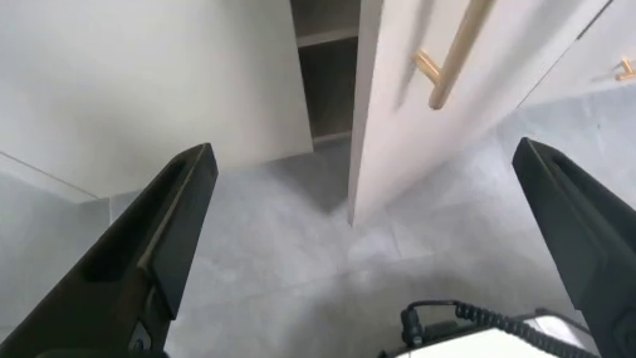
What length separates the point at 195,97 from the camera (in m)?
0.48

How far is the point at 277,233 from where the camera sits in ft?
2.64

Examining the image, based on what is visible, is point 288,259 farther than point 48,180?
Yes

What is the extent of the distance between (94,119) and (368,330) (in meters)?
0.57

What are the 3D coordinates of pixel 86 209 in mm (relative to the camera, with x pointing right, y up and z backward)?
(-404, -53, -719)

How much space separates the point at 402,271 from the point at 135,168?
509 mm

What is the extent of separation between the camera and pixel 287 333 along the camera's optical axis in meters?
0.76

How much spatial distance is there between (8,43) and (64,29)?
0.05 meters

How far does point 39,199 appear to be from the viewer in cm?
62.3

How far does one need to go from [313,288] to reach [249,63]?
483mm

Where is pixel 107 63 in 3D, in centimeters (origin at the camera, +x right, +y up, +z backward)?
(-20.0, 11.0, -38.9)

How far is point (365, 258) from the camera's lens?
2.601ft

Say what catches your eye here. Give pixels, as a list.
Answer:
- shelf (327,35)

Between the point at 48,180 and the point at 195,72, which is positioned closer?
the point at 195,72

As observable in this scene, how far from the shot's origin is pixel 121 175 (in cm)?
63.1

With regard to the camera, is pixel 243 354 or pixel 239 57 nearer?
pixel 239 57

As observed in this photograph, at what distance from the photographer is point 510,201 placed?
819 millimetres

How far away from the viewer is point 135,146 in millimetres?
555
